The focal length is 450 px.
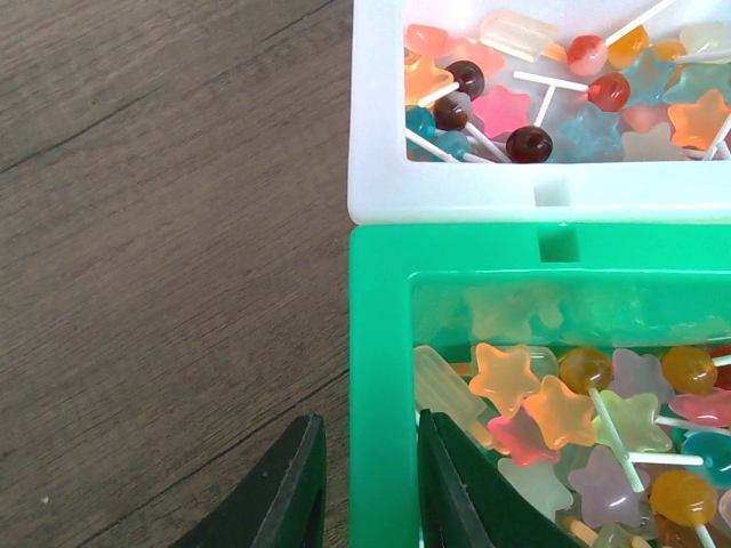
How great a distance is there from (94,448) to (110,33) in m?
0.167

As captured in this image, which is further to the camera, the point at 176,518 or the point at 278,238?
the point at 278,238

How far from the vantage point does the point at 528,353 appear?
131mm

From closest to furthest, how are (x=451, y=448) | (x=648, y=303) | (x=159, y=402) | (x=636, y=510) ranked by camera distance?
(x=451, y=448), (x=648, y=303), (x=636, y=510), (x=159, y=402)

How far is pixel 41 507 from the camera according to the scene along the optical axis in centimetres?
13.6

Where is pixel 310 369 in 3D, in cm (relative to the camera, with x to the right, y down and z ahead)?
(-2.0, 3.0, 14.7)

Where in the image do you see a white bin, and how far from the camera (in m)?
(376, 113), 0.091 m

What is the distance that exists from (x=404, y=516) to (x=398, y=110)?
7.6cm

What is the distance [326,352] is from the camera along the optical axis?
0.489 ft

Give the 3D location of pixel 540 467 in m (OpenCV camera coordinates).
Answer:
(0.049, 0.054, 0.127)

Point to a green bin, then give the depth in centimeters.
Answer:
[383, 343], 8.2 centimeters

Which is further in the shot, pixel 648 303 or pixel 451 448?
pixel 648 303

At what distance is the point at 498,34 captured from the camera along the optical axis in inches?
6.57

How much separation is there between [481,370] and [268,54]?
0.495ft

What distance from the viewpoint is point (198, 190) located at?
0.167 m

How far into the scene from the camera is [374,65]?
0.309ft

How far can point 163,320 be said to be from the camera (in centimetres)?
15.3

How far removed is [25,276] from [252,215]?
8.3 cm

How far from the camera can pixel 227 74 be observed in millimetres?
181
